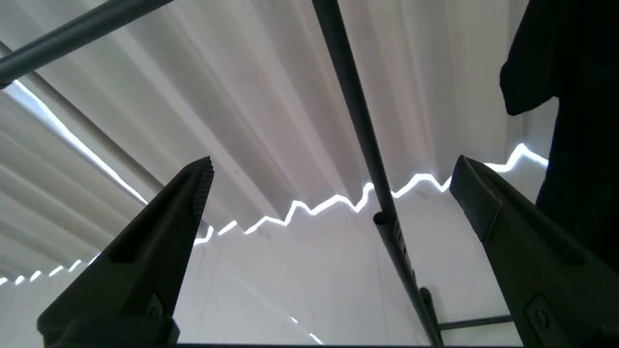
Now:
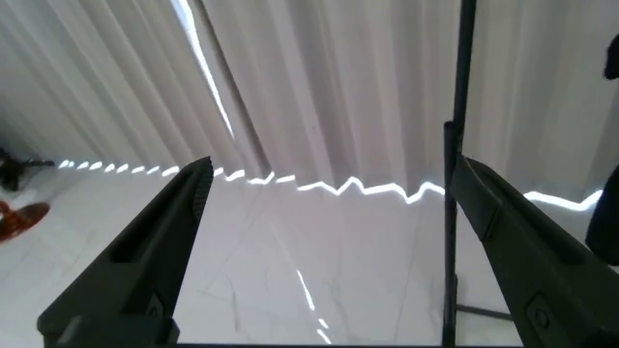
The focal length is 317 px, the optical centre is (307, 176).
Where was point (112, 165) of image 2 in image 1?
[21, 277]
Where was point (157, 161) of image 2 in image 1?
[76, 256]
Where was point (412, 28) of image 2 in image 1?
[298, 49]
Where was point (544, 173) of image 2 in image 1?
[467, 143]
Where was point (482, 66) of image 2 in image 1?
[380, 66]
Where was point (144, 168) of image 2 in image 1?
[63, 267]
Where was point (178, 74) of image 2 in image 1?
[56, 166]
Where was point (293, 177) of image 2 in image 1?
[234, 223]
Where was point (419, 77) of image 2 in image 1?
[323, 93]
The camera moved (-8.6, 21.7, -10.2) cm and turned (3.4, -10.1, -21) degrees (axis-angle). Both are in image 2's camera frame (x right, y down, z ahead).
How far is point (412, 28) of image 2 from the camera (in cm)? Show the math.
In image 1: (298, 49)
Lens distortion: small
Corrected for the turn = (298, 49) rotated by (-3.4, 10.1, 21) degrees = (396, 83)
Shift in y = 83 - 28 = 55 px
Pixels from centre = 83 - 176 = -93 px
Depth = (focal length · move down - pixels from centre · move ahead) / shift = (317 · 21.7 - (-93) · (-10.2)) / 55 = (6878.9 - 948.6) / 55 = 5930.3 / 55 = 107.8 cm
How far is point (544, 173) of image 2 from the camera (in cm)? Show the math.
In image 1: (467, 143)
Lens distortion: small
Corrected for the turn = (467, 143) rotated by (-3.4, 10.1, 21) degrees = (542, 236)
Shift in y = 236 - 173 = 63 px
Pixels from centre = 236 - 176 = 60 px
Depth = (focal length · move down - pixels from centre · move ahead) / shift = (317 · 21.7 - 60 · (-10.2)) / 63 = (6878.9 - (-612)) / 63 = 7490.9 / 63 = 118.9 cm
